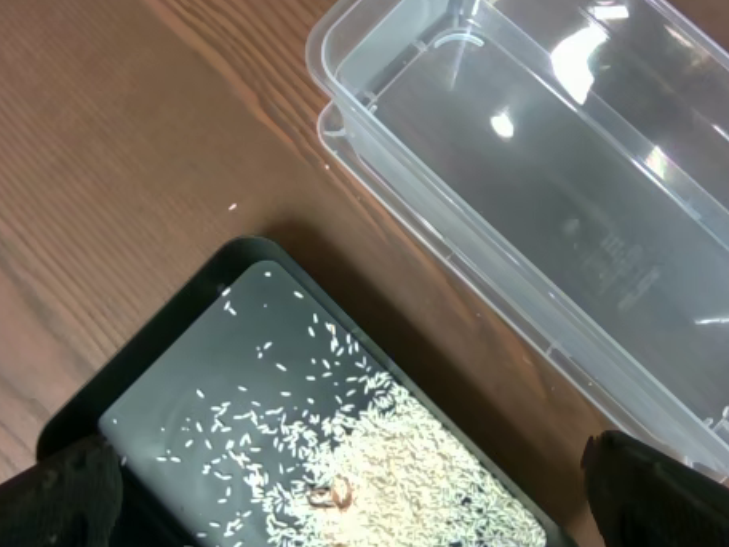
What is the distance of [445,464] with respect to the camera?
317 millimetres

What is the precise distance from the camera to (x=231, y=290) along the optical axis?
329 millimetres

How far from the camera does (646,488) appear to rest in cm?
7.8

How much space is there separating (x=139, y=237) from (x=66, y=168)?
0.072m

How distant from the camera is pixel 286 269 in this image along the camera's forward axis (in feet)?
1.079

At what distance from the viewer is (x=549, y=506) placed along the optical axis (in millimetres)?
319

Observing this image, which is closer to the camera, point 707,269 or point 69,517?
point 69,517

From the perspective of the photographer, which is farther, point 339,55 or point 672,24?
point 672,24

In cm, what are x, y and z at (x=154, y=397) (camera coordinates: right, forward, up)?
(-13.4, 32.4, -7.9)

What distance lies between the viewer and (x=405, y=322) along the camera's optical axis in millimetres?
330

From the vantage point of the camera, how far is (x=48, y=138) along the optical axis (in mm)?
346

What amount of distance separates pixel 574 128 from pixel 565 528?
25.0 centimetres

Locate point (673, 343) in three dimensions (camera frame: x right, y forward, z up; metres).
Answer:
(0.191, 0.325, -0.043)

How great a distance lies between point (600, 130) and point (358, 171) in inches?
6.20

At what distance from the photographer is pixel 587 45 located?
343 millimetres

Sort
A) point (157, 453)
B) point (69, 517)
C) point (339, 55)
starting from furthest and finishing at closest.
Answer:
1. point (157, 453)
2. point (339, 55)
3. point (69, 517)

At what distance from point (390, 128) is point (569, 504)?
0.261 m

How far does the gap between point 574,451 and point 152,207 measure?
311 mm

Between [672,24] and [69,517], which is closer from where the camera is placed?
[69,517]

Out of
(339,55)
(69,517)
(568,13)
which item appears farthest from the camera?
(568,13)

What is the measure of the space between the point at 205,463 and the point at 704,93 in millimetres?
396

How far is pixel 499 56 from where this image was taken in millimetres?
344

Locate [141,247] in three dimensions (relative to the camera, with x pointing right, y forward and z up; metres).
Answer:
(-0.148, 0.338, 0.017)
